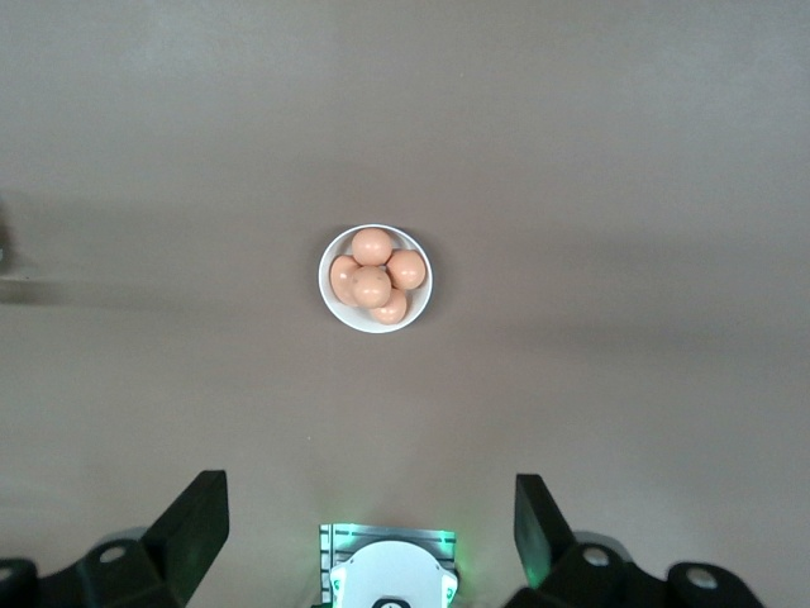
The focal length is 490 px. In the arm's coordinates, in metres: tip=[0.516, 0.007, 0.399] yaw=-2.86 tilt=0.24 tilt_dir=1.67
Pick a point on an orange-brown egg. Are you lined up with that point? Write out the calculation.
Orange-brown egg: pixel (370, 279)
Going straight down, the gripper lands at: (409, 242)
Gap right in the image ≈ -0.037 m
Gap up in the image ≈ -0.028 m
Image right, in the arm's axes = (cos(yaw), sin(yaw)) = (cos(-2.86), sin(-2.86)) = (-0.961, -0.278)
Image up, in the arm's axes = (-sin(yaw), cos(yaw)) = (0.278, -0.961)
Move = gap right × image right + gap up × image up = -0.037 × (-0.961, -0.278) + (-0.028) × (0.278, -0.961) = (0.028, 0.037) m
New position = tip + move = (0.516, 0.007) + (0.028, 0.037) = (0.544, 0.044) m
Distance to move = √(0.028² + 0.037²) = 0.046 m
Lined up (within 0.02 m)? 0.046 ≥ 0.02, so no
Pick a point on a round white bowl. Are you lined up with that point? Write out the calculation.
Round white bowl: pixel (356, 317)
Going straight down, the gripper lands at: (409, 242)
Gap right in the image ≈ -0.059 m
Gap up in the image ≈ -0.084 m
Image right, in the arm's axes = (cos(yaw), sin(yaw)) = (cos(-2.86), sin(-2.86)) = (-0.961, -0.278)
Image up, in the arm's axes = (-sin(yaw), cos(yaw)) = (0.278, -0.961)
Move = gap right × image right + gap up × image up = -0.059 × (-0.961, -0.278) + (-0.084) × (0.278, -0.961) = (0.033, 0.097) m
New position = tip + move = (0.516, 0.007) + (0.033, 0.097) = (0.549, 0.104) m
Distance to move = √(0.033² + 0.097²) = 0.102 m
Lined up (within 0.02 m)? 0.102 ≥ 0.02, so no
